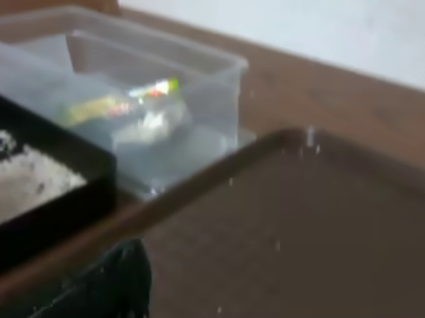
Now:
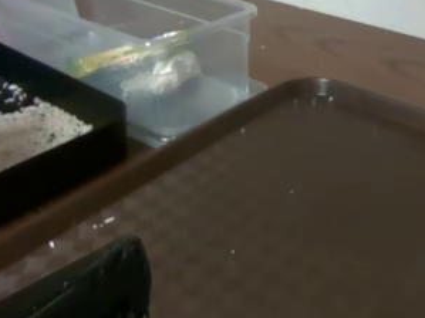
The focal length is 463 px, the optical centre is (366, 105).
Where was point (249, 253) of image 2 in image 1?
[235, 310]
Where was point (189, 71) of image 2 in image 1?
[180, 121]
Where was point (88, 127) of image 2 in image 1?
[77, 177]
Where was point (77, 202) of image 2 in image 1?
[65, 257]
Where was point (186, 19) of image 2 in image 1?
[179, 71]
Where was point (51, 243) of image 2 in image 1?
hidden
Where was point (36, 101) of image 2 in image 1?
[25, 149]
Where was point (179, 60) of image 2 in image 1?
[170, 110]
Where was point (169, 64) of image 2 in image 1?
[160, 114]
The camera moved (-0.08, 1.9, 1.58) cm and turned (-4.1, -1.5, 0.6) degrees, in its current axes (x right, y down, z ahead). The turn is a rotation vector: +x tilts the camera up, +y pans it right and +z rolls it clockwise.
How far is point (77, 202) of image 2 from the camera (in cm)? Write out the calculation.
Same point in image 1: (65, 257)
Lens distortion: too large to triangulate
Depth by eye ≈ 33.2 cm
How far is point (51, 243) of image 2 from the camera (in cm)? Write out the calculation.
Same point in image 1: hidden, so can't triangulate
Depth by eye ≈ 31.2 cm
